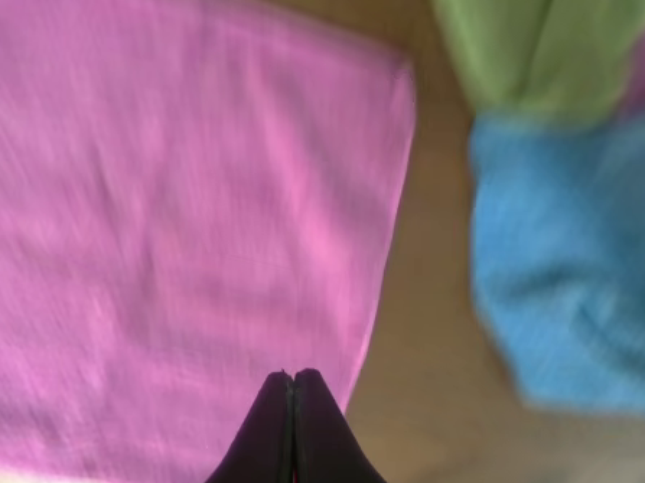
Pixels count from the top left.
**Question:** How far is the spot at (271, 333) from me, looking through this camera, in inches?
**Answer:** 11.3 in

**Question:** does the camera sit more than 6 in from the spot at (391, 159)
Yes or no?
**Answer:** Yes

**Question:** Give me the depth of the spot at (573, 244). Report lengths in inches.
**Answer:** 12.0 in

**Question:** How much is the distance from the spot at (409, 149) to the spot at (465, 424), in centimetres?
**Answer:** 18.6 cm

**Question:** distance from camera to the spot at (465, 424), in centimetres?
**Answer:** 32.1 cm

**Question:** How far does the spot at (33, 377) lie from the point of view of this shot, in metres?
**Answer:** 0.266 m

